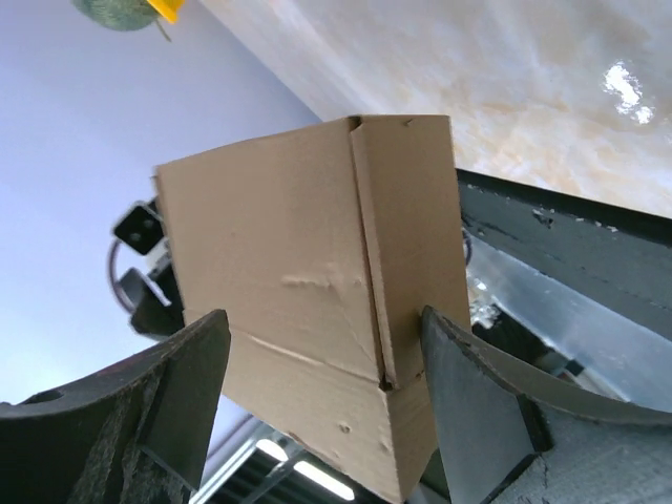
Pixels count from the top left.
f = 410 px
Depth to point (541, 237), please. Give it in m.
Approximately 0.307 m.

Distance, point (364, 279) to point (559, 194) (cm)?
Approximately 17.3 cm.

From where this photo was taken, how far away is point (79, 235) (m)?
Approximately 0.753 m.

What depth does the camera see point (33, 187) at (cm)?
Approximately 71.2 cm.

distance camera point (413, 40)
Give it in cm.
Approximately 20.8 cm.

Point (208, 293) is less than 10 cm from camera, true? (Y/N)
N.

